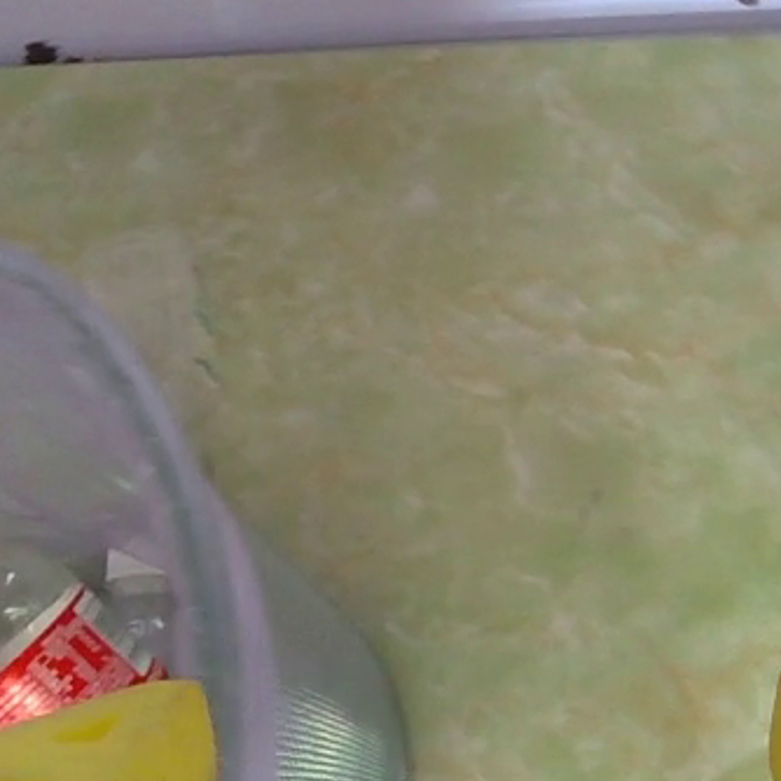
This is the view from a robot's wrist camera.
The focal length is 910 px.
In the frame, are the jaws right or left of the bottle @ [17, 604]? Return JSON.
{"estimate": "right"}
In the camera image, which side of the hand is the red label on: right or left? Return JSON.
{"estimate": "left"}
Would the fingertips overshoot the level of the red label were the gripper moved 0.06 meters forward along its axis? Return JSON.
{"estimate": false}
